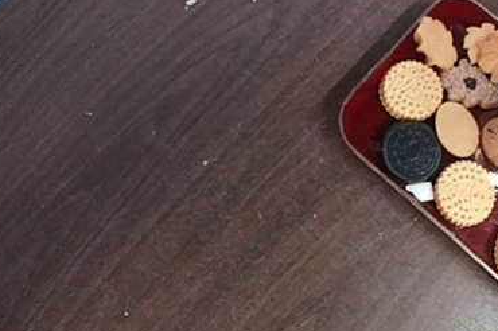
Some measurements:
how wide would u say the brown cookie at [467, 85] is Roughly 0.043 meters
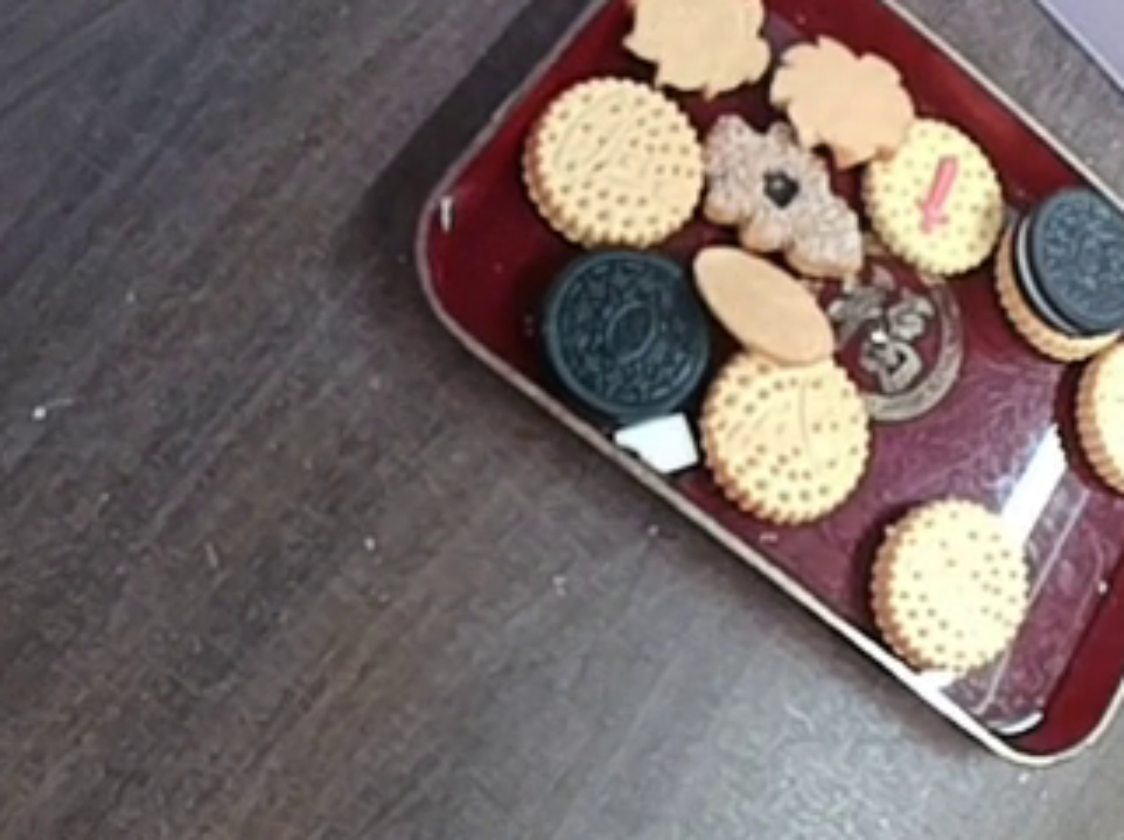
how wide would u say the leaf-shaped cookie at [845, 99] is Roughly 0.041 meters
